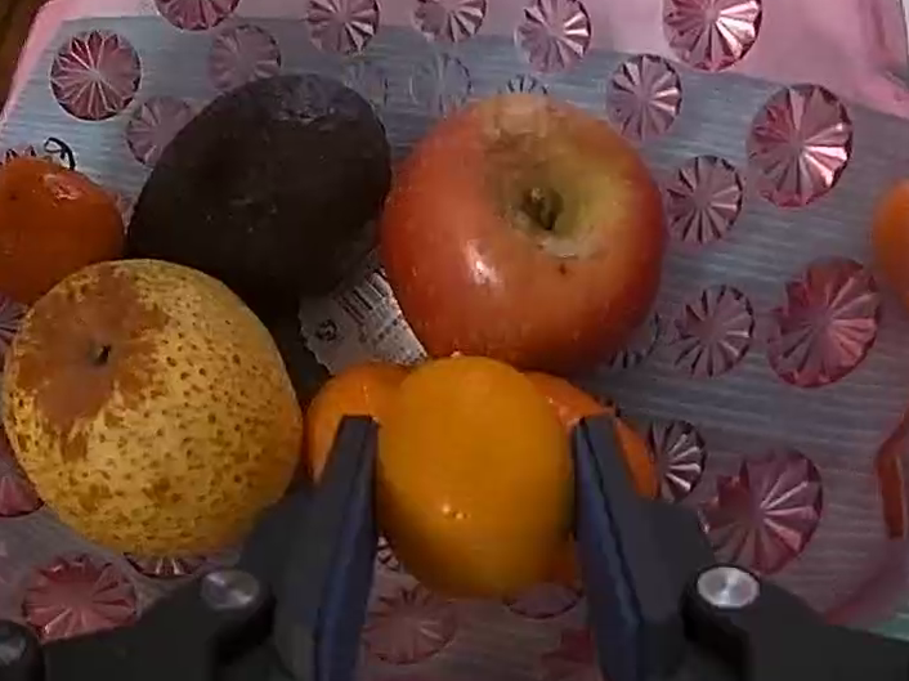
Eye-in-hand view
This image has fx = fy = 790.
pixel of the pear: (151, 404)
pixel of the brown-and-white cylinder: not in the image
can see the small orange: yep
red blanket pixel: no red blanket visible
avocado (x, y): (267, 186)
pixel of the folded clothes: no folded clothes visible
